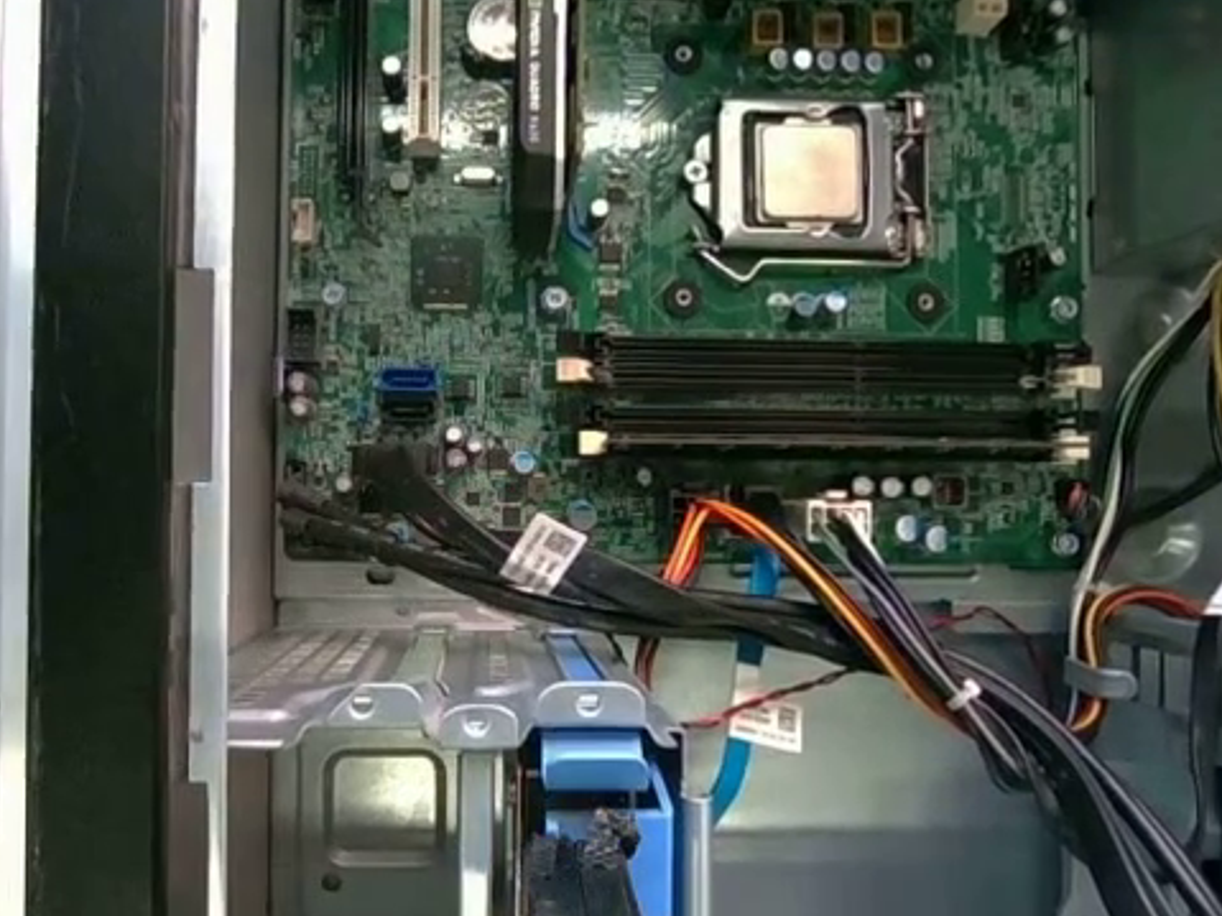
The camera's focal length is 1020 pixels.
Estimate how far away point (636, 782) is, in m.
0.161
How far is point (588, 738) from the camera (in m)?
0.162
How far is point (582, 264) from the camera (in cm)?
30.5
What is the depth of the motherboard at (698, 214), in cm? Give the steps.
Physical size ~ 24.6 cm
Edges: (287, 214), (1085, 214)
Size in the image = 1085 - 287 = 798 px
Depth = focal length * physical size / size in the image = 1020 * 24.6 / 798 = 31.4 cm
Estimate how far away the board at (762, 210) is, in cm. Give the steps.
Physical size ~ 24.4 cm
Edges: (292, 203), (1086, 215)
Size in the image = sqrt((1086 - 292)**2 + (215 - 203)**2) = 794 px
Depth = focal length * physical size / size in the image = 1020 * 24.4 / 794 = 31.3 cm
